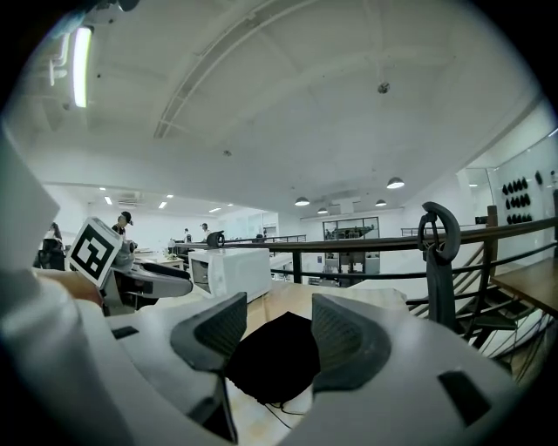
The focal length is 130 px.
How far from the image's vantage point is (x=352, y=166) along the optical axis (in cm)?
359.5

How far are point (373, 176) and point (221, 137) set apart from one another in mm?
4809

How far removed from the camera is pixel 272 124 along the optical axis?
2326 millimetres

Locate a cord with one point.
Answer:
(282, 408)

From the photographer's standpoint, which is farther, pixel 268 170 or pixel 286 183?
pixel 286 183

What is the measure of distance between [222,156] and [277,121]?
1495 millimetres

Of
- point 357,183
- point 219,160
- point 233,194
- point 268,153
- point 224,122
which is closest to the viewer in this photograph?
point 224,122

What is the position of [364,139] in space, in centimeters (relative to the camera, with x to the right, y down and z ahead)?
(206.4, -216.0, 252.3)

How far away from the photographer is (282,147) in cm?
302.3

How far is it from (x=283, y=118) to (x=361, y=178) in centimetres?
346.0

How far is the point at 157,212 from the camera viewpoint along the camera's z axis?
4.57 metres

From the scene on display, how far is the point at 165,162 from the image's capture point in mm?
2052

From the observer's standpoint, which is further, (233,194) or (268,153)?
(233,194)

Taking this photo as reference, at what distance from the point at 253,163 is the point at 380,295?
3801 mm

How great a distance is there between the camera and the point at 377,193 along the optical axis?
4.92m

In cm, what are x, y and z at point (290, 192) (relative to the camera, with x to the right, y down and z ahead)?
(46.5, -144.5, 510.5)

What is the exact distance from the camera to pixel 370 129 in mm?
2194

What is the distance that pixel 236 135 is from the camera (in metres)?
2.49
